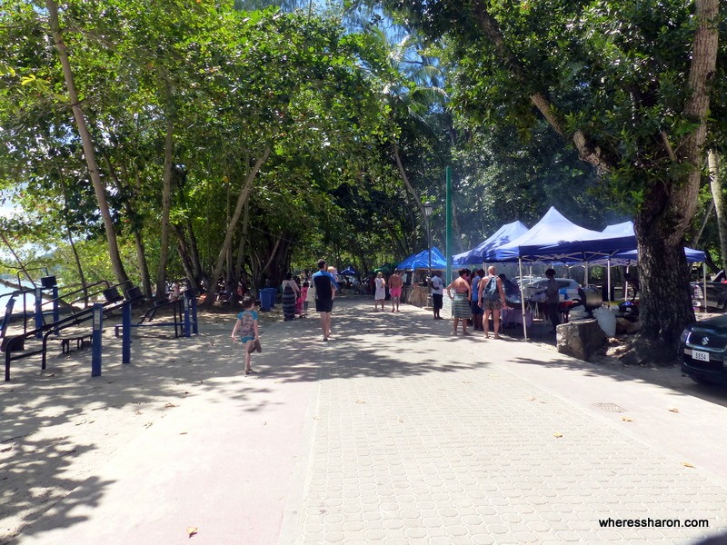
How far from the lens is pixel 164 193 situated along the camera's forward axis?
687 inches

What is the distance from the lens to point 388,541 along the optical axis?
3.37 metres

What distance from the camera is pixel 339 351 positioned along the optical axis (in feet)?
36.7

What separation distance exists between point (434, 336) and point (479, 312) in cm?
188

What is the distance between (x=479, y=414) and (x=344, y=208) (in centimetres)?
2417

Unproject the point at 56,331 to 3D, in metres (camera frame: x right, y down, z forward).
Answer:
(-5.10, 0.97, 9.39)

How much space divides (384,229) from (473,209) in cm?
1011

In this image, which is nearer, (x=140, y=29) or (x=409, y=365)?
(x=409, y=365)

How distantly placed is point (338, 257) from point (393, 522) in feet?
179

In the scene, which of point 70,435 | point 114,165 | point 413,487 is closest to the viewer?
point 413,487

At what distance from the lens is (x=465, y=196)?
101ft

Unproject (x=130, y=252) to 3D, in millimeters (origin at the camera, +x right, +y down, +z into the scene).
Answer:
(-16929, -1419, 41031)

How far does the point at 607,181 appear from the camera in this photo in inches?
370

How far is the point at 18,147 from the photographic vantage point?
46.4 ft

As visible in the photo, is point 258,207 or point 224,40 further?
point 258,207

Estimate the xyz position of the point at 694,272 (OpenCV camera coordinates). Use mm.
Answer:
(19165, -26, 32688)

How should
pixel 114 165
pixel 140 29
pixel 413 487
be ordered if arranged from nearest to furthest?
pixel 413 487 < pixel 140 29 < pixel 114 165

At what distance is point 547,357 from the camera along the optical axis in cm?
1044

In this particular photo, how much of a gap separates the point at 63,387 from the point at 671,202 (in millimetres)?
9941

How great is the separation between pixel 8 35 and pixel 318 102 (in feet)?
24.9

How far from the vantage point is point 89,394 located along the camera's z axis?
754cm

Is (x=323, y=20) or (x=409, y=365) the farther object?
(x=323, y=20)

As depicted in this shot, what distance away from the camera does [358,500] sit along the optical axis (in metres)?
3.98
